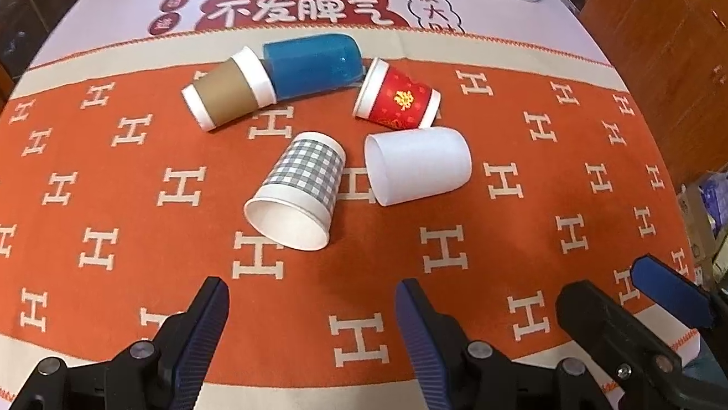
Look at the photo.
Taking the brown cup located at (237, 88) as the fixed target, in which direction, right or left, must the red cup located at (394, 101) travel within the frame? left
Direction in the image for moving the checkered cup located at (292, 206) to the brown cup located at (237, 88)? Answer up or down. up
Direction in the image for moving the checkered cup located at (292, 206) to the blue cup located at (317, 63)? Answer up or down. up
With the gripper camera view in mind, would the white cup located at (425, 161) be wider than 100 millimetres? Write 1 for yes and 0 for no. 0
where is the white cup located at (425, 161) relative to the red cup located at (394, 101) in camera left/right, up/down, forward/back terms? 20 millimetres right / 64 millimetres down / 32 millimetres back
